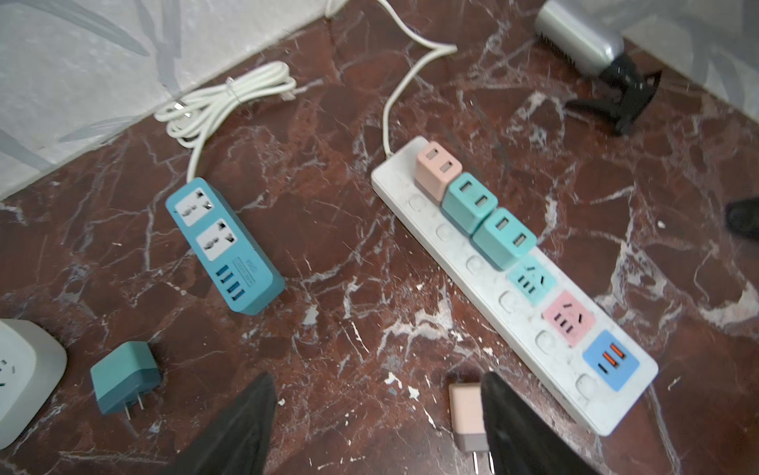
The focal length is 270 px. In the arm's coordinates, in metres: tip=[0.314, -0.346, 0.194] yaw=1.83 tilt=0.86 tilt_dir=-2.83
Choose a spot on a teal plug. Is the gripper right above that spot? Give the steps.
Teal plug: at (125, 375)
Spot straight below the gripper: (386, 368)
Error right in the image ≈ -0.244 m
Error up in the image ≈ -0.004 m
Image right, in the arm's axes = (cos(yaw), sin(yaw)) = (cos(1.83), sin(1.83)) = (-0.256, 0.967)
Image up, in the arm's axes = (-sin(yaw), cos(yaw)) = (-0.967, -0.256)
Move = error right × image right + error up × image up = -0.244 × (-0.256, 0.967) + (-0.004) × (-0.967, -0.256) = (0.066, -0.235) m
New position = tip + move = (0.314, -0.346) + (0.066, -0.235) = (0.380, -0.581) m
Length of the move = √(0.066² + (-0.235)²) = 0.244 m
Lined up (within 0.02 m)? 0.244 ≥ 0.02, so no
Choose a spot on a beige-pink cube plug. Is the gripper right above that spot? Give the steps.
Beige-pink cube plug: at (438, 169)
Spot straight below the gripper: (386, 368)
Error right in the image ≈ 0.053 m
Error up in the image ≈ 0.157 m
Image right, in the arm's axes = (cos(yaw), sin(yaw)) = (cos(1.83), sin(1.83)) = (-0.256, 0.967)
Image up, in the arm's axes = (-sin(yaw), cos(yaw)) = (-0.967, -0.256)
Move = error right × image right + error up × image up = 0.053 × (-0.256, 0.967) + 0.157 × (-0.967, -0.256) = (-0.165, 0.011) m
New position = tip + move = (0.314, -0.346) + (-0.165, 0.011) = (0.149, -0.335) m
Length of the move = √((-0.165)² + 0.011²) = 0.165 m
Lined up (within 0.02 m)? 0.165 ≥ 0.02, so no
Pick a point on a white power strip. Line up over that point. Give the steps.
White power strip: at (586, 394)
Spot straight below the gripper: (386, 368)
Error right in the image ≈ 0.165 m
Error up in the image ≈ -0.019 m
Image right, in the arm's axes = (cos(yaw), sin(yaw)) = (cos(1.83), sin(1.83)) = (-0.256, 0.967)
Image up, in the arm's axes = (-sin(yaw), cos(yaw)) = (-0.967, -0.256)
Move = error right × image right + error up × image up = 0.165 × (-0.256, 0.967) + (-0.019) × (-0.967, -0.256) = (-0.024, 0.164) m
New position = tip + move = (0.314, -0.346) + (-0.024, 0.164) = (0.290, -0.182) m
Length of the move = √((-0.024)² + 0.164²) = 0.166 m
Lined up before moving (within 0.02 m)? 0.166 ≥ 0.02, so no
